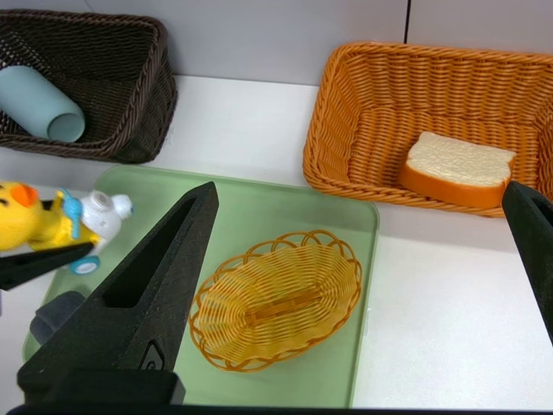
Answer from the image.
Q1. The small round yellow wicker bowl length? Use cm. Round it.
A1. ~18 cm

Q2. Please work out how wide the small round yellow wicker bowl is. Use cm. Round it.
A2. ~12 cm

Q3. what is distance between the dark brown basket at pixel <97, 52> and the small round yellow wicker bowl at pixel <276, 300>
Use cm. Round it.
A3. ~44 cm

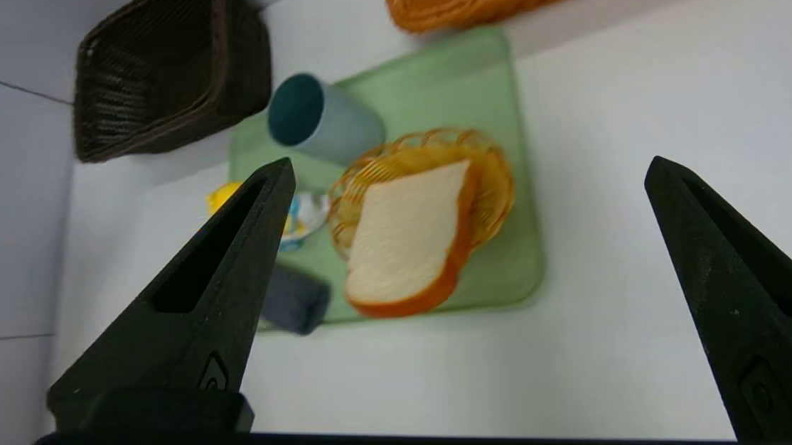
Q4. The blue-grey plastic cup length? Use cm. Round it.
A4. ~10 cm

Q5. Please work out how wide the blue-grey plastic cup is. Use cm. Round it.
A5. ~6 cm

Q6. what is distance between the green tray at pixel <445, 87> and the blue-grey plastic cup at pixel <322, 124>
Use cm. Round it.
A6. ~14 cm

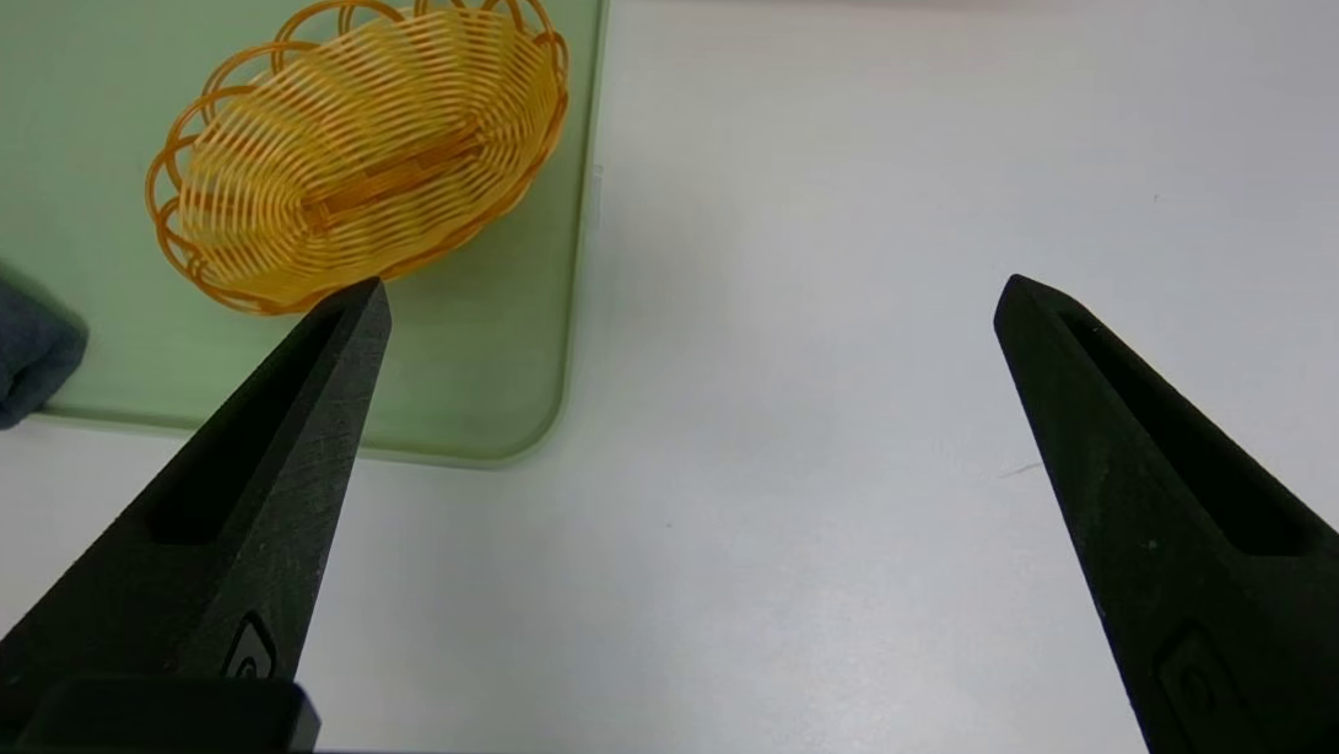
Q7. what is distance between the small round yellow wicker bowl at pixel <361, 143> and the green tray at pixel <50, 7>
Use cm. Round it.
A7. ~19 cm

